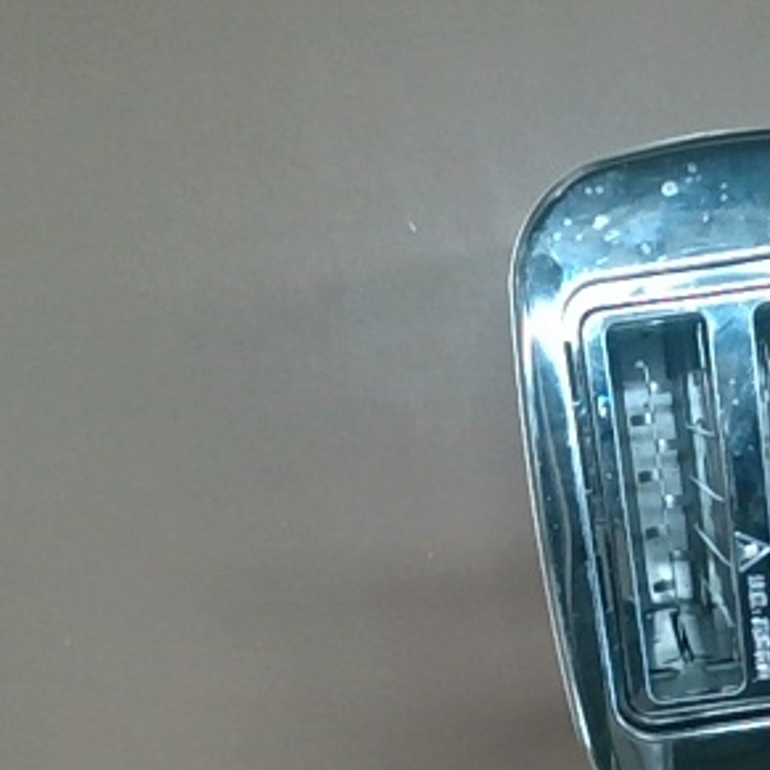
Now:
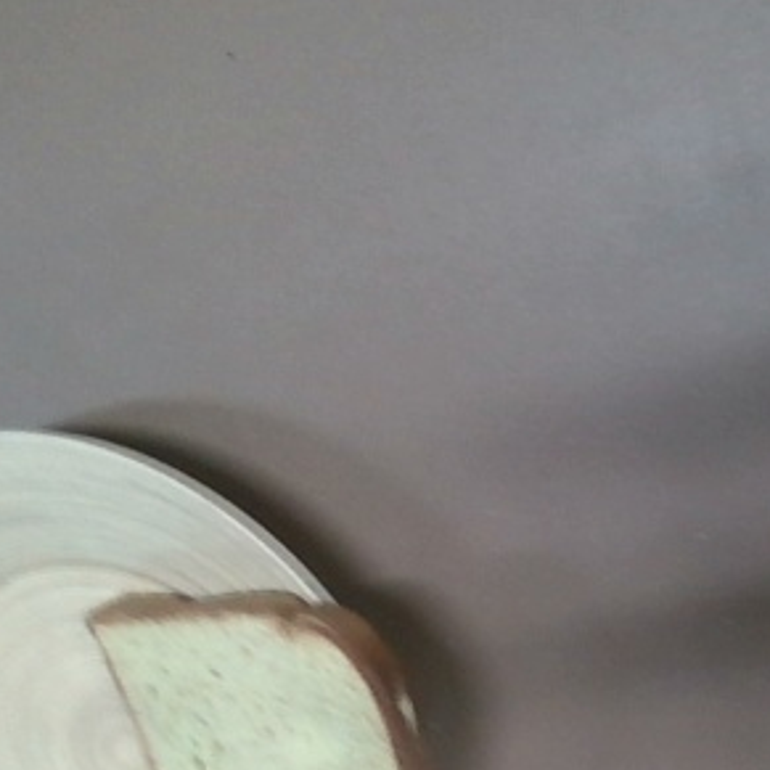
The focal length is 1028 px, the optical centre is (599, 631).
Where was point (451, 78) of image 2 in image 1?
[148, 186]
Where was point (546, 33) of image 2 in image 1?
[216, 174]
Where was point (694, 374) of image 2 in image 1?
[289, 411]
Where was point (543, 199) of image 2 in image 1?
[201, 277]
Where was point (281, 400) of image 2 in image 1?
out of view
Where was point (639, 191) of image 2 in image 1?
[265, 286]
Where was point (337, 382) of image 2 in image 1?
[31, 371]
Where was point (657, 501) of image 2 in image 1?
[255, 493]
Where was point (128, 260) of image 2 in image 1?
out of view
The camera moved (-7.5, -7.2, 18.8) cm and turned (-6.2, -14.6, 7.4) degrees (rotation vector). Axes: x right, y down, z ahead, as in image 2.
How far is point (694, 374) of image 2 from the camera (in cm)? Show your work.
Same point in image 1: (289, 411)
Lens distortion: small
Corrected for the turn = (289, 411) rotated by (6.2, 14.6, -7.4) degrees = (523, 329)
Shift in x = 523 − 694 = -171 px
Pixels from centre = 523 − 599 = -76 px
Depth = (focal length × move right − pixels from centre × move ahead) ÷ shift = (1028 × (-7.5) − (-76) × 18.8) ÷ (-171) = (-7710 − (-1428.8)) ÷ (-171) = -6281.2 ÷ (-171) = 36.7 cm
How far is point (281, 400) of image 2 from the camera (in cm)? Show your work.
Same point in image 1: out of view, so can't triangulate
Depth by eye ≈ 39.8 cm
